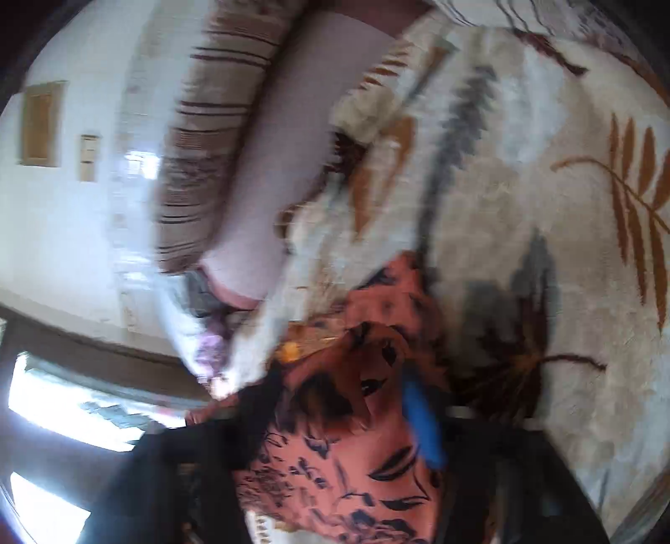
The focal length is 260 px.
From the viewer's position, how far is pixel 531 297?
4.64 inches

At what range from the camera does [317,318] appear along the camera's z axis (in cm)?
32.8

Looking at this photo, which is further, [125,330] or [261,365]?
[125,330]

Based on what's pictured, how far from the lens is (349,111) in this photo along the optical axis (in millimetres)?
268

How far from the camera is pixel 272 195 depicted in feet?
1.360

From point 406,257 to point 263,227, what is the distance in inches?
13.50

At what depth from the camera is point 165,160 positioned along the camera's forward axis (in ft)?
0.909

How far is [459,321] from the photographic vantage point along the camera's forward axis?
16.5 centimetres

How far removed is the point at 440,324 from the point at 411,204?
0.123 meters

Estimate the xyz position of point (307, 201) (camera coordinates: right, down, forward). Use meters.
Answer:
(-0.049, -0.143, 0.376)

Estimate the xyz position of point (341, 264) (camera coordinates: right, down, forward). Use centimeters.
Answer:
(0.3, -3.8, 31.8)

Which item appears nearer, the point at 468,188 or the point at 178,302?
the point at 468,188

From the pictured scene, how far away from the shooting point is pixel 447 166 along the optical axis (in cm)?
19.2

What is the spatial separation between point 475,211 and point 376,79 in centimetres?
23.6

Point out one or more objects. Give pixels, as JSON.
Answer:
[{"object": "window", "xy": [50, 414]}]

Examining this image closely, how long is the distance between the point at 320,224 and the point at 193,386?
1290mm

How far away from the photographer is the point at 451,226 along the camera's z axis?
0.182 meters

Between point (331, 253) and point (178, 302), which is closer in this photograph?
point (331, 253)
